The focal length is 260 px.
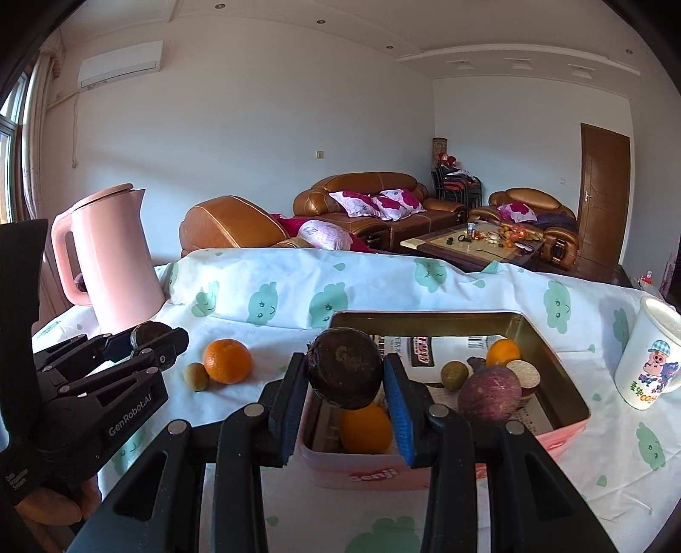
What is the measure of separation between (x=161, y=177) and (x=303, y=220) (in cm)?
144.3

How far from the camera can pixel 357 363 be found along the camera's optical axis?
0.368 ft

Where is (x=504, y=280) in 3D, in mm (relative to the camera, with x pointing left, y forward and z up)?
(-188, 265, 15)

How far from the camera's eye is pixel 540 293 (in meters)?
0.249

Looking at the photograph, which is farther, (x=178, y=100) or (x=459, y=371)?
(x=178, y=100)

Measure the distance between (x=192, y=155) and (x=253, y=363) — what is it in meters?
2.346

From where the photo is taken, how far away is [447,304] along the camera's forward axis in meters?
0.267

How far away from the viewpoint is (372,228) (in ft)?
6.970

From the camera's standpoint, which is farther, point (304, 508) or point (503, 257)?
point (503, 257)

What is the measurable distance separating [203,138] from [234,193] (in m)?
0.641

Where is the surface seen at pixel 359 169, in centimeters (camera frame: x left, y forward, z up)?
(-20.9, 306.1, 156.6)

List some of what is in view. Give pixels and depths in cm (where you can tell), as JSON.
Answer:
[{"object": "mandarin", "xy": [227, 361], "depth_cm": 21.0}, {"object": "purple fruit", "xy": [489, 395], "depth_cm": 14.3}, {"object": "small olive-coloured fruit", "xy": [197, 376], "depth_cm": 20.7}, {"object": "mug", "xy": [651, 357]}, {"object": "dark round fruit", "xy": [345, 368], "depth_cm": 11.0}, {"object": "counter", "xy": [277, 365], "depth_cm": 24.6}]

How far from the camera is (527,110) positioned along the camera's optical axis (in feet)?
8.200

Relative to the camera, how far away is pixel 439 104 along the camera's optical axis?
11.592 ft

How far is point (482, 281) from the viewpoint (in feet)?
0.880

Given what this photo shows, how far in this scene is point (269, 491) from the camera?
131 millimetres

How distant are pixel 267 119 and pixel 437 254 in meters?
2.075

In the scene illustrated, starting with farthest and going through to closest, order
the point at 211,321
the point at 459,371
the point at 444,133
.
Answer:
the point at 444,133 > the point at 211,321 > the point at 459,371
